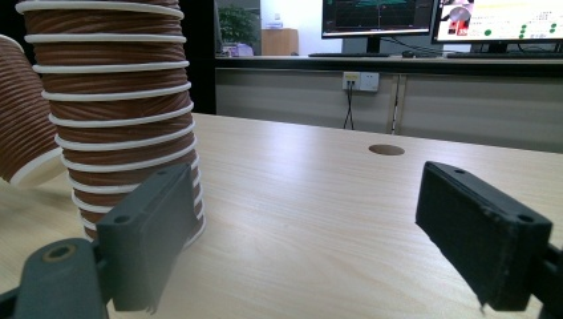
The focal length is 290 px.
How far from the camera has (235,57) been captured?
1.620 meters

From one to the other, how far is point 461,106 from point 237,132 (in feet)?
3.672

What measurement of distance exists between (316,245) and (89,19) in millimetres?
195

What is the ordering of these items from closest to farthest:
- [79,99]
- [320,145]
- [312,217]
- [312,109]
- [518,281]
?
[518,281], [79,99], [312,217], [320,145], [312,109]

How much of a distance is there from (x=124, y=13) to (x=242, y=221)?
16.8 cm

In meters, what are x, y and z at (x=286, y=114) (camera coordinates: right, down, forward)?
(0.028, -0.247, 1.630)

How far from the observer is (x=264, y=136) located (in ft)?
1.581

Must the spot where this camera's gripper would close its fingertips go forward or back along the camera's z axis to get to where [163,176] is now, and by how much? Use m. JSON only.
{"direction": "back", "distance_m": 0.024}

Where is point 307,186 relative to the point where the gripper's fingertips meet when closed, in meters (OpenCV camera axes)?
(0.019, 0.023, 0.194)

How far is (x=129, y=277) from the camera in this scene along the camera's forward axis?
0.217 feet

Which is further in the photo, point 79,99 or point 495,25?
point 495,25

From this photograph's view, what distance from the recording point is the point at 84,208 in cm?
18.0

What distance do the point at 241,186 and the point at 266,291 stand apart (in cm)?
14.7

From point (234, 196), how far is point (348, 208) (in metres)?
0.111

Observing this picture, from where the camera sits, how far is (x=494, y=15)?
4.381ft

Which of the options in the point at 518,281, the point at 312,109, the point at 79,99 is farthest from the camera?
the point at 312,109

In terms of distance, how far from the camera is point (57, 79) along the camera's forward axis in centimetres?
15.5

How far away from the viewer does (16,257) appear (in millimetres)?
203

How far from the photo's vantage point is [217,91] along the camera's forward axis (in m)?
1.781

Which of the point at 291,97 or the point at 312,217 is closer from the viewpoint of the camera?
the point at 312,217

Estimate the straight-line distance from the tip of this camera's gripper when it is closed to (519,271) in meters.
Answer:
0.068

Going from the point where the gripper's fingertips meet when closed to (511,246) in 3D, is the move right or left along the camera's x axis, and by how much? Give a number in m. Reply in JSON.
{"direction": "right", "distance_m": 0.043}

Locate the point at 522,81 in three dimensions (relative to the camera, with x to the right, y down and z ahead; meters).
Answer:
(0.921, -0.294, 1.093)

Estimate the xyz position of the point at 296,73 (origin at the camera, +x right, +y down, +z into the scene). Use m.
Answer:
(0.082, -0.446, 1.512)

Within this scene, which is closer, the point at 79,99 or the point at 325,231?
the point at 79,99

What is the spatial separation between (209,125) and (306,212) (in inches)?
13.53

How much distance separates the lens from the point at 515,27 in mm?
1311
